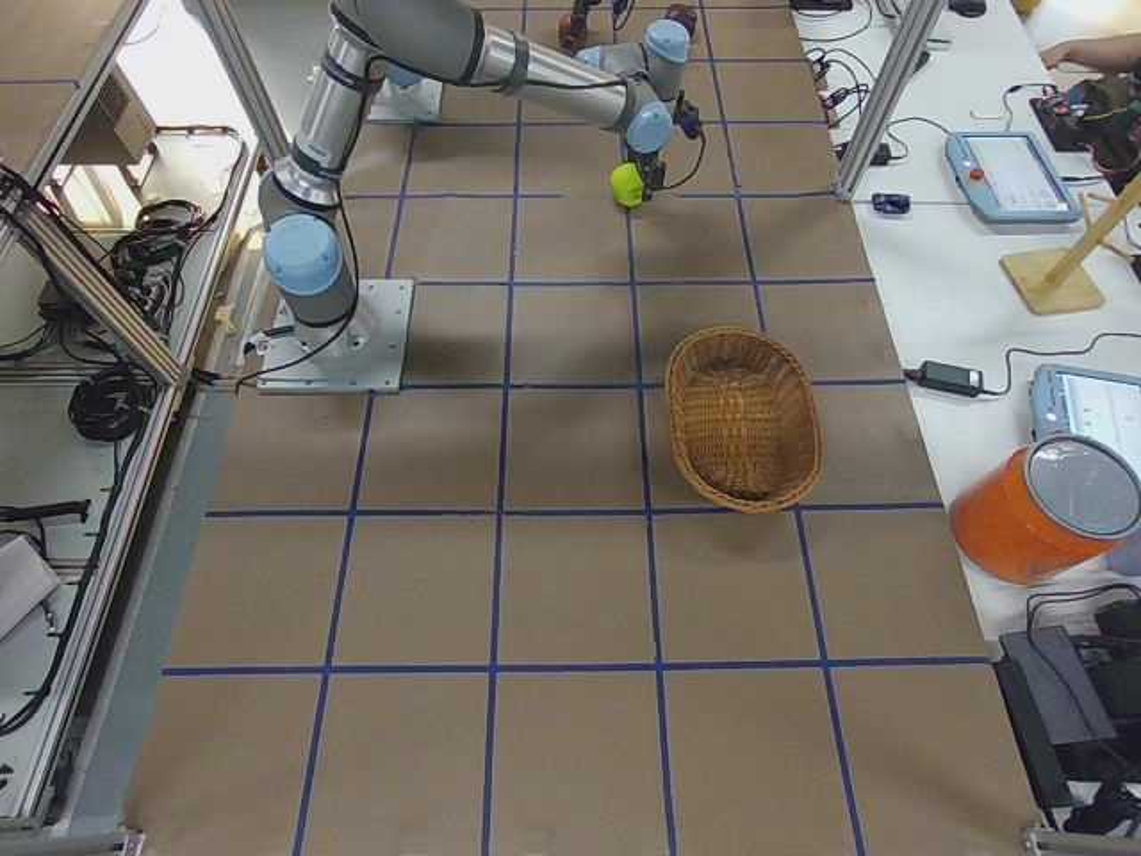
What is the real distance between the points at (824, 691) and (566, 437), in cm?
54.5
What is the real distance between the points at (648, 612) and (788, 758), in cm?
26.3
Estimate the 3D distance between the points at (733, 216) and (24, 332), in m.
2.161
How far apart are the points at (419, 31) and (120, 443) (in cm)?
161.1
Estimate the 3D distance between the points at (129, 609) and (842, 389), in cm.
188.0
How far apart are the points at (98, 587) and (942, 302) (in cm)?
210.6
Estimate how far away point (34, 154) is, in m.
1.462
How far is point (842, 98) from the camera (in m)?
1.661
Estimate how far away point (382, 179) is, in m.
1.451
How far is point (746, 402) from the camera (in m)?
1.143
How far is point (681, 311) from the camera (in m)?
1.266
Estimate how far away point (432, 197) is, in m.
1.417
